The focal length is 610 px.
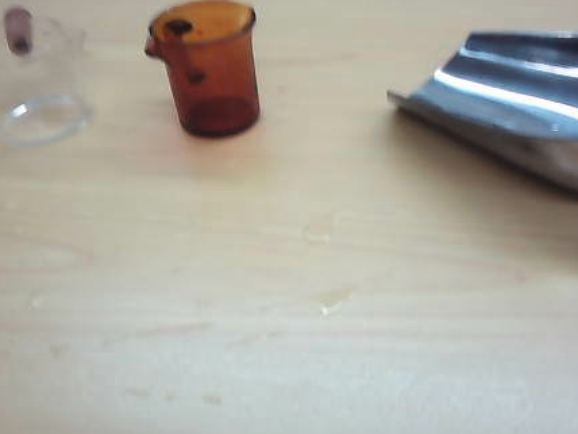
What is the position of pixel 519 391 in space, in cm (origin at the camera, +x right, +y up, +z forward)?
(8.5, -6.5, 22.6)

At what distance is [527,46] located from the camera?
1.182 feet

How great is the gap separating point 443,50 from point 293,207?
185 mm

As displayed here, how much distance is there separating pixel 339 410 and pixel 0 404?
0.133 m

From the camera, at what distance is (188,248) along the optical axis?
29.9cm

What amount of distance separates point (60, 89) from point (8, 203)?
0.120 metres

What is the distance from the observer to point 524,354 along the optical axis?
23.8cm

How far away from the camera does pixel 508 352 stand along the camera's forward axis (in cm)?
23.9

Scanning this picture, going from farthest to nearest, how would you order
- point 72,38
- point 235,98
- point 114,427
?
1. point 72,38
2. point 235,98
3. point 114,427

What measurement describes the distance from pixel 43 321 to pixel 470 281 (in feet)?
0.619

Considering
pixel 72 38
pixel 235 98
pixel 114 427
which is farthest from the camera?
pixel 72 38

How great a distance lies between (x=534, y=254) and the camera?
0.906 ft

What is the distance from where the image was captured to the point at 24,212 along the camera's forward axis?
1.084 feet

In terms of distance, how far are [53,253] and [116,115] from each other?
0.124m

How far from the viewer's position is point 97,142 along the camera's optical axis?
0.374 m

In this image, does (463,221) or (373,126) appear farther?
(373,126)

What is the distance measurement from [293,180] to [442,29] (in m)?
0.197

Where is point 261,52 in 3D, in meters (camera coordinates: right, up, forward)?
(-0.020, 0.118, 0.444)

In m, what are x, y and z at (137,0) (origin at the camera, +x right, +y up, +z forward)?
(-0.130, 0.185, 0.534)

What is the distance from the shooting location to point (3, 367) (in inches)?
10.06

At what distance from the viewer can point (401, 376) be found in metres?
0.235

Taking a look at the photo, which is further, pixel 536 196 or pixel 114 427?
pixel 536 196

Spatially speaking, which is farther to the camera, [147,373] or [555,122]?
[555,122]
